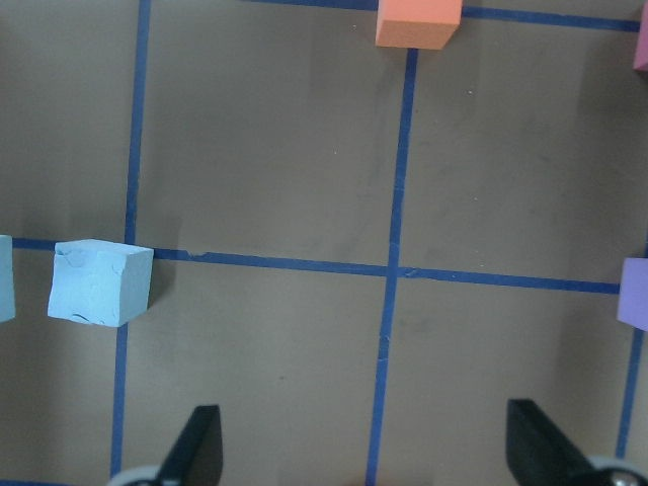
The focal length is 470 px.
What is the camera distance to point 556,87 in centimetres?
42.4

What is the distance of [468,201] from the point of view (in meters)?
0.432

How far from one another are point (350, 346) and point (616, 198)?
28.2 cm

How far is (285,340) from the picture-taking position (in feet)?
1.448

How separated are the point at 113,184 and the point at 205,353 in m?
0.178

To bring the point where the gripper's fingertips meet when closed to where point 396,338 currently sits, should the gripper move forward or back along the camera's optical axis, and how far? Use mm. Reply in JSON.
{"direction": "forward", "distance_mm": 282}

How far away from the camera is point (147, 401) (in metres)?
0.445

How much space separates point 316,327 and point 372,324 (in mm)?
52

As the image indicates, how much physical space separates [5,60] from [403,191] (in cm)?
38.2

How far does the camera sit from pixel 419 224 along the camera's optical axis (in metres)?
0.434

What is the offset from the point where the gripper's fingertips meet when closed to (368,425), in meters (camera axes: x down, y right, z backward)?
(0.118, 0.025, -0.289)

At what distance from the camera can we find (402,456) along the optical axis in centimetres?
45.1

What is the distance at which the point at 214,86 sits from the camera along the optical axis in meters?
0.423

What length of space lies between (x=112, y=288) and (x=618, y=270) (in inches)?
17.53

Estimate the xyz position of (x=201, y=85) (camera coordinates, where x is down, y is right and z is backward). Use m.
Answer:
(-0.140, -0.116, -0.423)

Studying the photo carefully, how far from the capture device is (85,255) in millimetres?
366

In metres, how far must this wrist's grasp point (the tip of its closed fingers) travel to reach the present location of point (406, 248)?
0.287

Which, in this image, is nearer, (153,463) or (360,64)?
(360,64)

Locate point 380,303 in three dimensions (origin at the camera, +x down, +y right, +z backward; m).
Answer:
(0.060, 0.047, -0.439)

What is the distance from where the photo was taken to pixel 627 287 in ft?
1.410

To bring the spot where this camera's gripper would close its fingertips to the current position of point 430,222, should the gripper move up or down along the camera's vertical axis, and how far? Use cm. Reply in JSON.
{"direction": "up", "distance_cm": 7.6}

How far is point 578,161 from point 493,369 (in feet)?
0.685

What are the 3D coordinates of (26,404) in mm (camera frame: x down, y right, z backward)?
(158, -291, -445)

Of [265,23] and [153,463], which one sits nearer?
[265,23]
